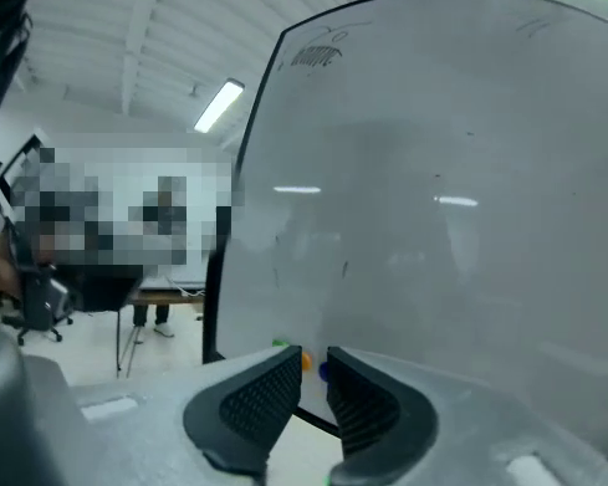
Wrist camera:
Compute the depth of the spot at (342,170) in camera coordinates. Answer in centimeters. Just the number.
24
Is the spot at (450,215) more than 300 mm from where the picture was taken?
no
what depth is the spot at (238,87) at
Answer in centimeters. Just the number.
148
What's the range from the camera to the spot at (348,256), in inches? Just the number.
9
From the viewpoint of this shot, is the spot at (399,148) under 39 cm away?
yes
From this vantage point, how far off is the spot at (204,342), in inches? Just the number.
14
